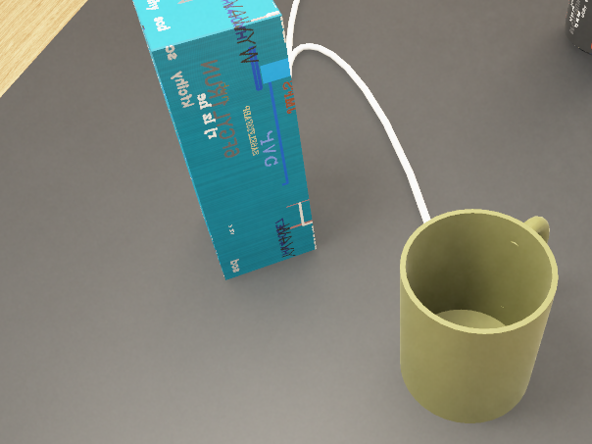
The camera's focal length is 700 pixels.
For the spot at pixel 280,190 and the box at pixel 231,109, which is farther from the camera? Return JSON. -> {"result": "spot at pixel 280,190"}
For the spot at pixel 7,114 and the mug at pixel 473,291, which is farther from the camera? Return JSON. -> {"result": "spot at pixel 7,114"}
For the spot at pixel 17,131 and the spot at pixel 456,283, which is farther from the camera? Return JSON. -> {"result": "spot at pixel 17,131"}
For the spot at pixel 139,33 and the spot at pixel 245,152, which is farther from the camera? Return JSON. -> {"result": "spot at pixel 139,33"}
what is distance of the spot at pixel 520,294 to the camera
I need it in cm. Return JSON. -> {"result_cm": 42.6}
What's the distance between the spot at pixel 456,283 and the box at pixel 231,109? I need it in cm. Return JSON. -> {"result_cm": 18.3}
